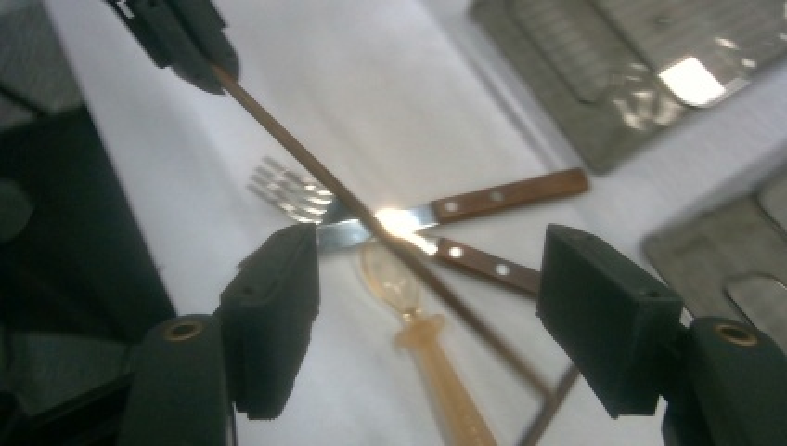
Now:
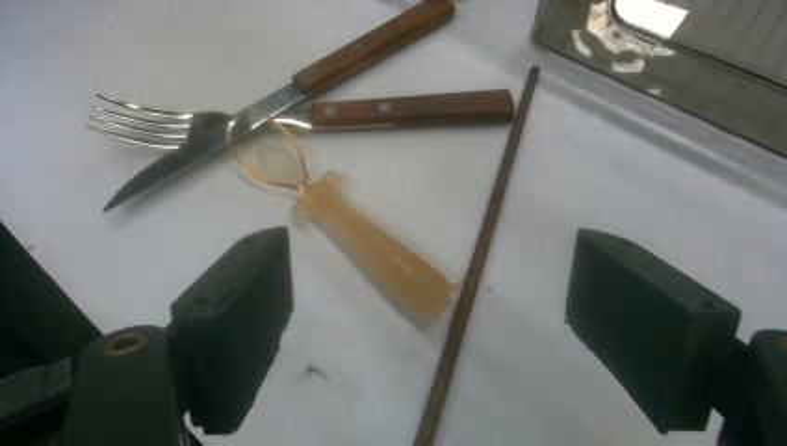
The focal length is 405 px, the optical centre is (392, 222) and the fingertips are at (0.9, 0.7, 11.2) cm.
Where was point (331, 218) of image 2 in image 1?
[424, 353]
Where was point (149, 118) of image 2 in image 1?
[296, 187]
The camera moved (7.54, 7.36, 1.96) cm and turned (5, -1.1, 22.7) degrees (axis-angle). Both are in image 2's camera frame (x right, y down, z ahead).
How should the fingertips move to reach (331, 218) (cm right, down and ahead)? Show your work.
In image 1: (424, 353)
Lens distortion: small
Corrected for the turn = (424, 353) rotated by (-5, 1.1, -22.7) degrees = (490, 368)
Parallax in x = 490 - 331 = 159 px
Pixels from centre = 490 - 392 = 98 px
Depth = (focal length × move right - pixels from centre × move ahead) / parallax = (405 × 7.54 - 98 × 1.96) / 159 = (3053.7 - 192.08) / 159 = 2861.62 / 159 = 18.0 cm
Right of the camera = (x - centre x) × depth / focal length = (331 - 392) × 18.0 / 405 = -2.7 cm
Down from the camera = (y - centre y) × depth / focal length = (218 - 222) × 18.0 / 405 = -0.2 cm
Offset = (right, down, depth) - fingertips = (-2.7, -0.2, 18.0) - (0.9, 0.7, 11.2) = (-3.6, -0.9, 6.8) cm
Between the fingers? no
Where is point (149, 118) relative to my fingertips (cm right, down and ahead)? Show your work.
In image 1: (296, 187)
Lens distortion: small
Corrected for the turn = (296, 187) rotated by (-5, 1.1, -22.7) degrees = (305, 260)
Parallax in x = 305 - 149 = 156 px
Pixels from centre = 305 - 392 = -87 px
Depth = (focal length × move right - pixels from centre × move ahead) / parallax = (405 × 7.54 - (-87) × 1.96) / 156 = (3053.7 - (-170.52)) / 156 = 3224.22 / 156 = 20.7 cm
Right of the camera ≈ -12.6 cm
Down from the camera ≈ -5.4 cm
Offset = (right, down, depth) - fingertips = (-12.6, -5.4, 20.7) - (0.9, 0.7, 11.2) = (-13.5, -6.1, 9.5) cm
Between the fingers? no
